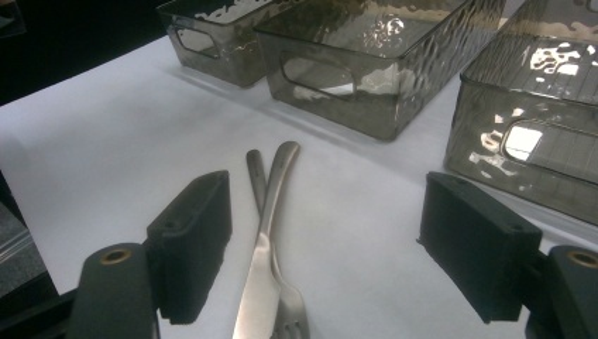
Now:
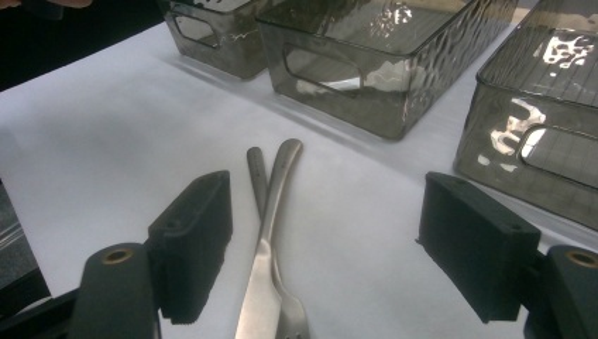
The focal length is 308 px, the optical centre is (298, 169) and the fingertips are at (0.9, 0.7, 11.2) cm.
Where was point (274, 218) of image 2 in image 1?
[272, 215]
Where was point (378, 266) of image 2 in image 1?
[375, 259]
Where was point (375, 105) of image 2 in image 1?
[369, 108]
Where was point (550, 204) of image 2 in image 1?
[535, 195]
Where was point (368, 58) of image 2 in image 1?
[360, 63]
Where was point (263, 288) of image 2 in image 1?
[262, 278]
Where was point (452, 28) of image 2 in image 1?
[438, 34]
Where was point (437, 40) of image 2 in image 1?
[425, 45]
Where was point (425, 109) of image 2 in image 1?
[416, 111]
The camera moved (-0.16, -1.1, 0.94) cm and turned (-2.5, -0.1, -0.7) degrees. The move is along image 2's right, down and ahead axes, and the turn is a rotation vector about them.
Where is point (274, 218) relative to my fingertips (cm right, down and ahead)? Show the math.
In image 1: (272, 215)
Lens distortion: small
Corrected for the turn = (272, 215) rotated by (2.5, 0.1, 0.7) degrees = (272, 201)
Parallax in y = 201 - 218 = -17 px
Pixels from centre = 201 - 169 = 32 px
Depth = (focal length * move down - pixels from centre * move ahead) / parallax = (308 * (-1.1) - 32 * 0.94) / (-17) = (-338.8 - 30.08) / (-17) = -368.88 / (-17) = 21.7 cm
Right of the camera = (x - centre x) * depth / focal length = (274 - 298) * 21.7 / 308 = -1.7 cm
Down from the camera = (y - centre y) * depth / focal length = (218 - 169) * 21.7 / 308 = 3.5 cm
From the fingertips = (right, down, depth) - fingertips = (-1.7, 3.5, 21.7) - (0.9, 0.7, 11.2) = (-2.6, 2.8, 10.5) cm
Between the fingers? no
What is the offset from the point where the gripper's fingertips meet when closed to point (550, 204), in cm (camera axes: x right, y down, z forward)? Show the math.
In image 1: (535, 195)
Lens distortion: small
Corrected for the turn = (535, 195) rotated by (2.5, 0.1, 0.7) degrees = (535, 184)
Parallax in y = 184 - 204 = -20 px
Pixels from centre = 184 - 169 = 15 px
Depth = (focal length * move down - pixels from centre * move ahead) / parallax = (308 * (-1.1) - 15 * 0.94) / (-20) = (-338.8 - 14.1) / (-20) = -352.9 / (-20) = 17.6 cm
Right of the camera ~ 14.6 cm
Down from the camera ~ 2.0 cm
From the fingertips = (right, down, depth) - fingertips = (14.6, 2.0, 17.6) - (0.9, 0.7, 11.2) = (13.7, 1.3, 6.4) cm
Between the fingers? no
